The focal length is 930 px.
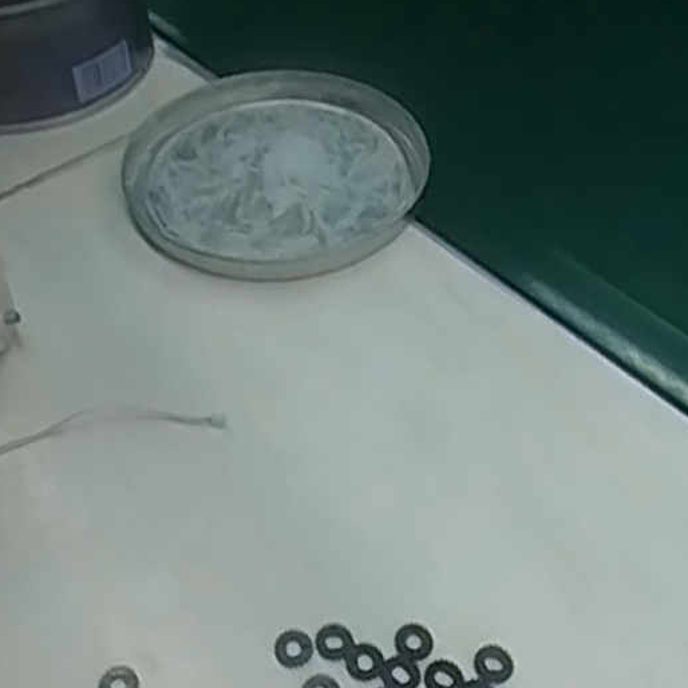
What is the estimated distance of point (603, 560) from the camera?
288 mm

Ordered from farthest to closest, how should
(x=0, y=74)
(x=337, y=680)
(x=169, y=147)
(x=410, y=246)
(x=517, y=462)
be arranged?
(x=0, y=74)
(x=169, y=147)
(x=410, y=246)
(x=517, y=462)
(x=337, y=680)

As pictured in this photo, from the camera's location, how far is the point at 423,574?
0.280 meters

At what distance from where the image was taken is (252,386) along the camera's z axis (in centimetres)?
32.7

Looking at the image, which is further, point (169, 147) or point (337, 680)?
point (169, 147)

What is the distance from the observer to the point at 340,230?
0.386 metres

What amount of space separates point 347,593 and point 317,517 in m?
0.027

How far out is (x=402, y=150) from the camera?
423mm

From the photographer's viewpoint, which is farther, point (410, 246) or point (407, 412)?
point (410, 246)

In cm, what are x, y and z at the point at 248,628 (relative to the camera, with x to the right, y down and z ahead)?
(-2.7, 8.1, 26.5)

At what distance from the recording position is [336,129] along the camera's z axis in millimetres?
429

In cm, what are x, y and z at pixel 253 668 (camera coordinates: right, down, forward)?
(-2.5, 9.0, 25.9)

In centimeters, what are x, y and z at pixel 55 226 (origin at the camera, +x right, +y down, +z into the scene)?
(-11.9, -4.8, 37.6)

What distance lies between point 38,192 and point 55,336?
9.1cm

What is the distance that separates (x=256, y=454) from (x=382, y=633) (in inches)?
2.84

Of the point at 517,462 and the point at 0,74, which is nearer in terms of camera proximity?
the point at 517,462

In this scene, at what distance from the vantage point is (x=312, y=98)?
0.445 meters

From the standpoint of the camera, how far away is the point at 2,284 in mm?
329

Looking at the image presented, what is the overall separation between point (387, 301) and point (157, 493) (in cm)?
11.6

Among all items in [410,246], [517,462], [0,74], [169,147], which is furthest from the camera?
[0,74]

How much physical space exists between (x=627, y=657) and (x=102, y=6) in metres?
0.361

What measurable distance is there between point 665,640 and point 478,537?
0.059 meters

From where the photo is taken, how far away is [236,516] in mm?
291
